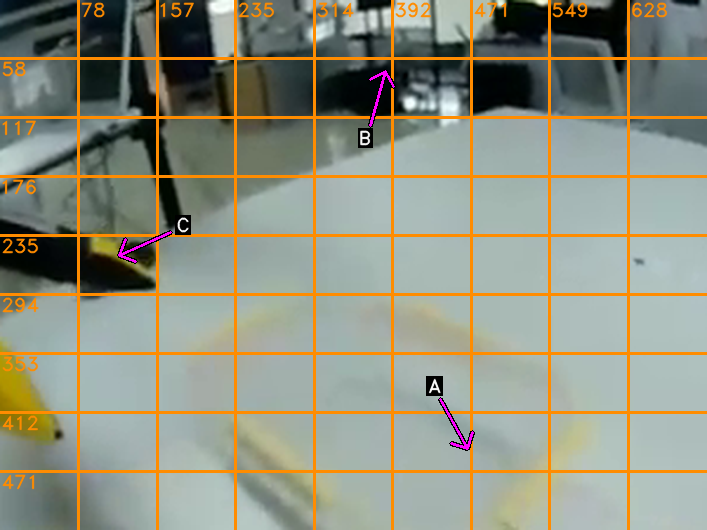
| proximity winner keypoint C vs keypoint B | keypoint C |
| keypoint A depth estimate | 259 mm |
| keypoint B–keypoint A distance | 4800 mm |
